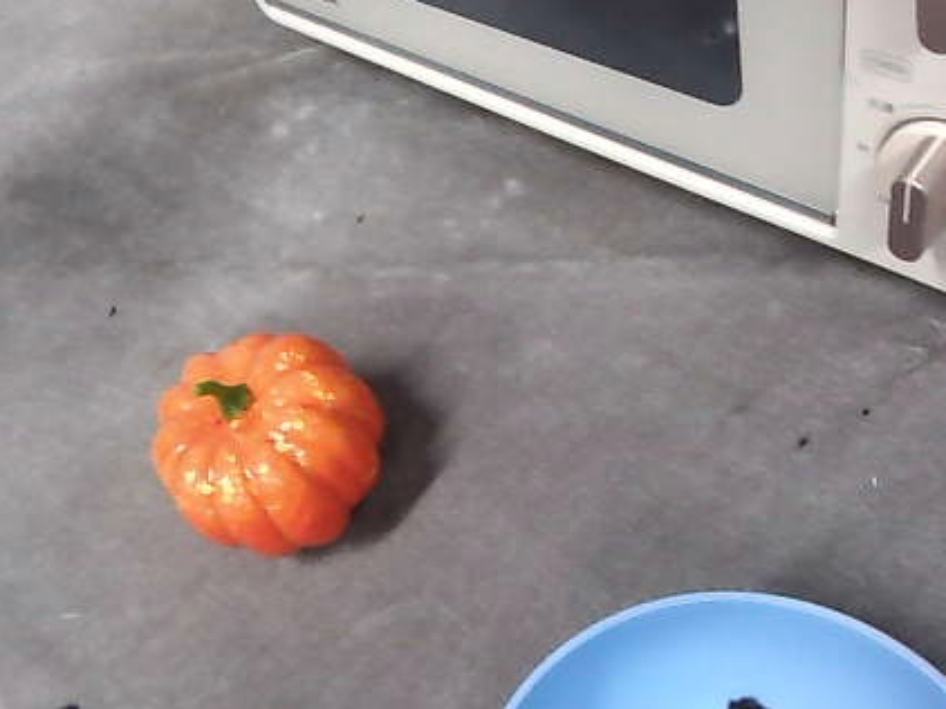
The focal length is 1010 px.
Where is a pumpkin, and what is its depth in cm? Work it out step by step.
Position in the image: (267, 438)
Opposite edges: (159, 420), (379, 462)
Size in the image = √((379 - 159)² + (462 - 420)²) = 224 px
True size ≈ 8.1 cm
Depth = focal length · true size / size in the image = 1010 · 8.1 / 224 = 36.5 cm
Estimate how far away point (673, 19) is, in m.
0.30
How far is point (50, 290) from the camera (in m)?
0.49
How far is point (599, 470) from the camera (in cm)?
35.6
